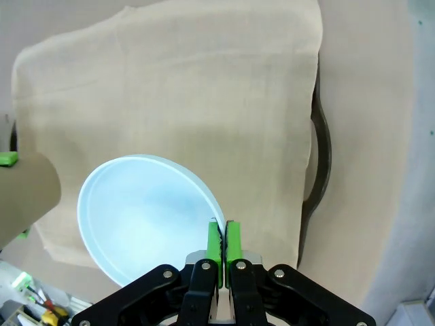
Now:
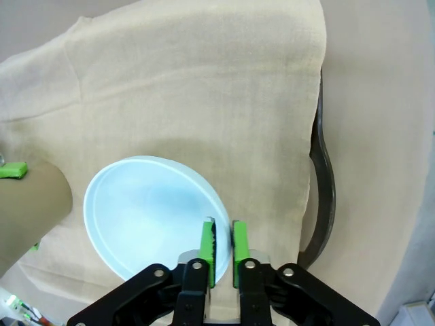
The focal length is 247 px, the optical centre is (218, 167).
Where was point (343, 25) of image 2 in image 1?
[336, 23]
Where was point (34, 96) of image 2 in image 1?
[78, 70]
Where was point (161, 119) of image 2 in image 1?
[194, 89]
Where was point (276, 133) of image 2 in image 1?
[284, 101]
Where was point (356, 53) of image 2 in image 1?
[346, 44]
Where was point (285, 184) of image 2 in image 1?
[291, 142]
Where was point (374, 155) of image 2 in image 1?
[362, 123]
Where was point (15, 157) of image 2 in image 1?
[50, 125]
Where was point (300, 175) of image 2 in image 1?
[303, 135]
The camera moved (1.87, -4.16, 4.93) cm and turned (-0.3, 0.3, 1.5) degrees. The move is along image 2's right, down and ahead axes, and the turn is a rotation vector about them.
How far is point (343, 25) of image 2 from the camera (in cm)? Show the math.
Match in image 1: (336, 23)
Lens distortion: too large to triangulate
Depth ≈ 15.4 cm
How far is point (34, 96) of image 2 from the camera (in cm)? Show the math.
Match in image 1: (78, 70)
Lens distortion: too large to triangulate
Depth ≈ 20.2 cm
